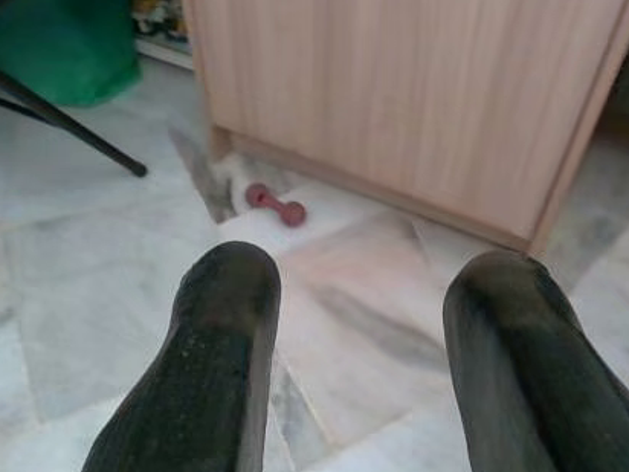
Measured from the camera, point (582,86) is 28 inches away.
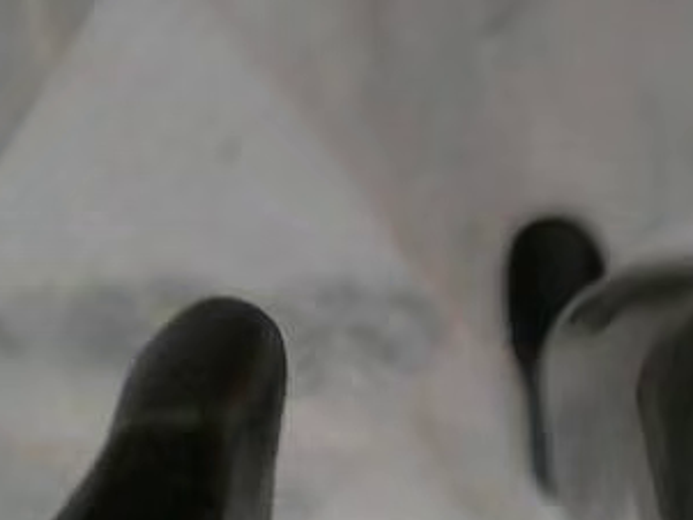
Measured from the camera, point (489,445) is 25 inches away.
